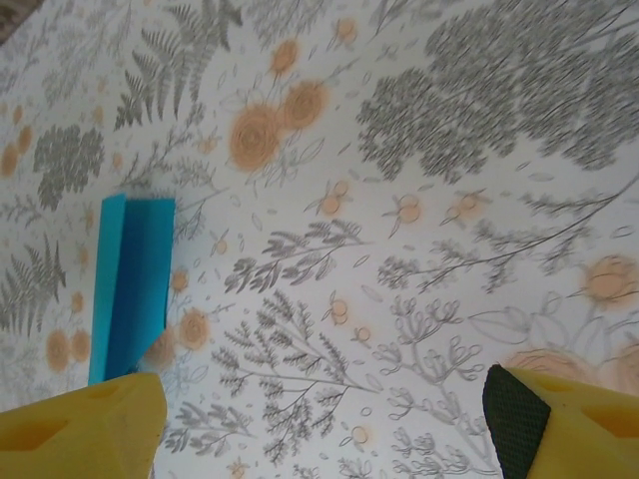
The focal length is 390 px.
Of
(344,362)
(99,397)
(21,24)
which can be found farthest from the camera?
(21,24)

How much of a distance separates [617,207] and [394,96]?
0.119 meters

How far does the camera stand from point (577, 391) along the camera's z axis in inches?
2.96

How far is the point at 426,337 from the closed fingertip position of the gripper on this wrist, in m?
0.118

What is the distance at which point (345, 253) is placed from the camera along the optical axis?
0.734 ft

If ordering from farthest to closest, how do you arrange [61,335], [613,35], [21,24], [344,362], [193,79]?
[21,24]
[61,335]
[193,79]
[344,362]
[613,35]

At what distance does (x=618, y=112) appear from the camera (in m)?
0.164

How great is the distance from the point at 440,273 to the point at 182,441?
0.729ft

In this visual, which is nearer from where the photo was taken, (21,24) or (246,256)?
(246,256)

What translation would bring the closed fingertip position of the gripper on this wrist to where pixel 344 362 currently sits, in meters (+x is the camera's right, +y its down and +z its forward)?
(0.011, 0.034, 0.126)

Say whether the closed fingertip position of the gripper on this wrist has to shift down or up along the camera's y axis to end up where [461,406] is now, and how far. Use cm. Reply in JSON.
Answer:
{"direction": "down", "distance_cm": 4.5}

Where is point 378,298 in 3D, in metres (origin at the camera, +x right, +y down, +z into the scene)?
(0.031, 0.032, 0.212)

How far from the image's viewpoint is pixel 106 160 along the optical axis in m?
0.349

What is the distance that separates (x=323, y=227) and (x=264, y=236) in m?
0.045

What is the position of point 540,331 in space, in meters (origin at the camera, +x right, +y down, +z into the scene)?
(0.098, 0.041, 0.173)

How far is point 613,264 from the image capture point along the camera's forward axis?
161mm

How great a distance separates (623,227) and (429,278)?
84mm

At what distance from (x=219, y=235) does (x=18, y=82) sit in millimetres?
376

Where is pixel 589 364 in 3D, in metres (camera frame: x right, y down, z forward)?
(0.113, 0.053, 0.163)

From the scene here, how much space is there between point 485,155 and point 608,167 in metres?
0.050

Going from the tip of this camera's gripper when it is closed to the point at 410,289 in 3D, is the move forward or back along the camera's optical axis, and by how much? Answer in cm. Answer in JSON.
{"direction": "forward", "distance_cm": 11.1}

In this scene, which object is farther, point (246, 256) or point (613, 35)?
point (246, 256)

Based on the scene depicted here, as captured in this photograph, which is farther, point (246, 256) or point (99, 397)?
point (246, 256)

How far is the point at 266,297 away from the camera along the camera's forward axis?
25.0cm

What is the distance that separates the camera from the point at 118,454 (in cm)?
7.3

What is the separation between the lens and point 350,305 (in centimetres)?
22.0

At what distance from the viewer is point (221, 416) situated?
0.262 metres
